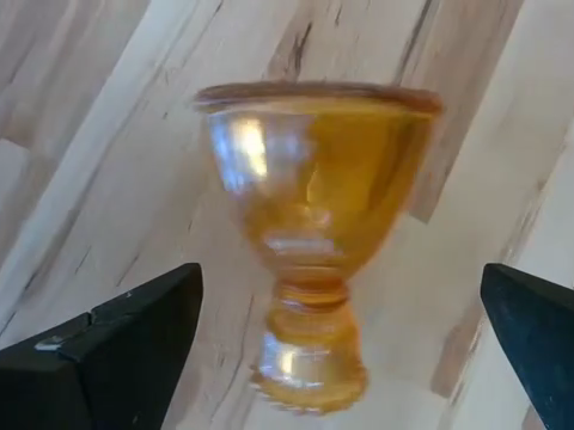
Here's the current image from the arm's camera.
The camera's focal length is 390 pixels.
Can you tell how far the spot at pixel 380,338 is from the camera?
15.5 centimeters

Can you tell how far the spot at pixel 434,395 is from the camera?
16.1 centimeters

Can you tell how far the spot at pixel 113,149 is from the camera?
13.2 centimeters

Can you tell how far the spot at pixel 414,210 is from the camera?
15.9 centimeters

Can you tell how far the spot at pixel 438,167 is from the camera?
16.2 centimeters

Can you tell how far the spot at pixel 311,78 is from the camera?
14.8 centimeters

